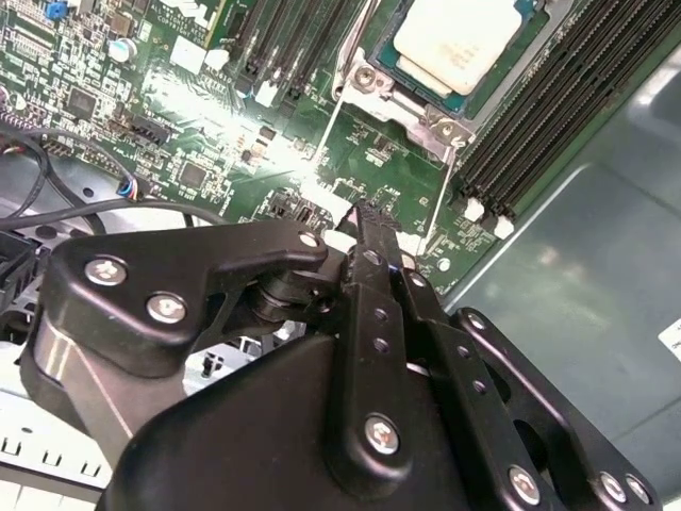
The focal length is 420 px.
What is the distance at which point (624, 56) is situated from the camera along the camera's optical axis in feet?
0.615

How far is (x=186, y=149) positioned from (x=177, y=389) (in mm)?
166

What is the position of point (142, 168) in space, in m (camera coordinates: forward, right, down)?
(0.214, -0.100, -0.043)

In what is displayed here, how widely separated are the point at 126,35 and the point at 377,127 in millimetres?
118

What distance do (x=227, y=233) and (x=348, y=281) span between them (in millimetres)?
32

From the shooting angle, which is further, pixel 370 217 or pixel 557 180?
pixel 557 180

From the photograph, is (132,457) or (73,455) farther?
(73,455)

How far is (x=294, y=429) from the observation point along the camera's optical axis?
0.064m

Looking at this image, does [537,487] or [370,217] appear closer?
[537,487]

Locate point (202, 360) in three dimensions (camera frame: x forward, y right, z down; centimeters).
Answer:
(17.6, -5.7, 4.5)

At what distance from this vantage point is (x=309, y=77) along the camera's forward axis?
19.0 centimetres

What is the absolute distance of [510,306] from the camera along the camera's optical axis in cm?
21.3

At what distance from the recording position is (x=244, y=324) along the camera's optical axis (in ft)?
0.339

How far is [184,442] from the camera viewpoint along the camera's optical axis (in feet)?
0.176

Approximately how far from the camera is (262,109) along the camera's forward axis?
19.9cm

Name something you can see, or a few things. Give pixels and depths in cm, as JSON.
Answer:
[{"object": "thin lever rod", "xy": [434, 217], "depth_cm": 23.2}, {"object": "cpu cover", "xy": [421, 114], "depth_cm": 19.5}]

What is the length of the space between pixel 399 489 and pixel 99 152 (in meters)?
0.212

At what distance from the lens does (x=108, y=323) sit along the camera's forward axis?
0.207ft
